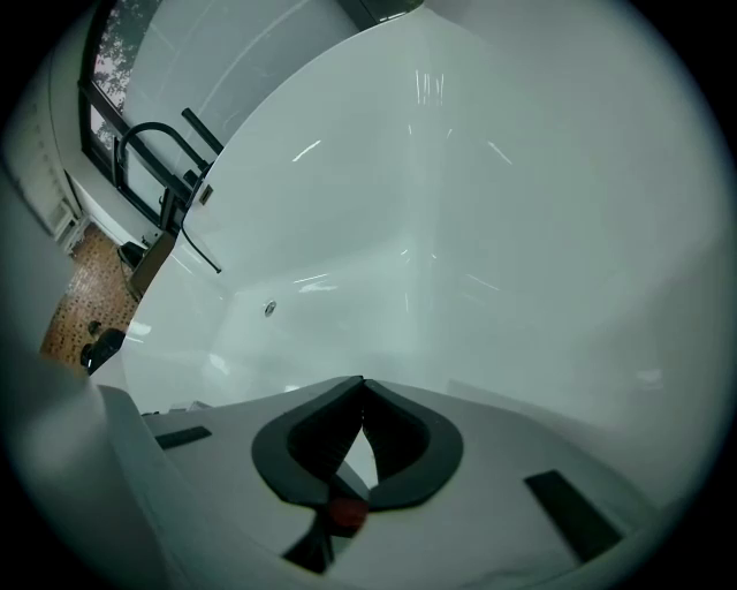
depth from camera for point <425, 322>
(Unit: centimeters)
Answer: Roughly 30.4 cm from the viewpoint.
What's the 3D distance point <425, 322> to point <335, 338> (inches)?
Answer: roughly 7.9 in
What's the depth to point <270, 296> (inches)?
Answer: 22.8 in or so.
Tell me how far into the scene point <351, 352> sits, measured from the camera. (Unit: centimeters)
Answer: The camera is 35.2 cm from point <351, 352>.
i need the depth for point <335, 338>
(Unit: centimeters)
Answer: Close to 38.3 cm.
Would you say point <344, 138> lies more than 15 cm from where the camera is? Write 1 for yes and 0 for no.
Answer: 1
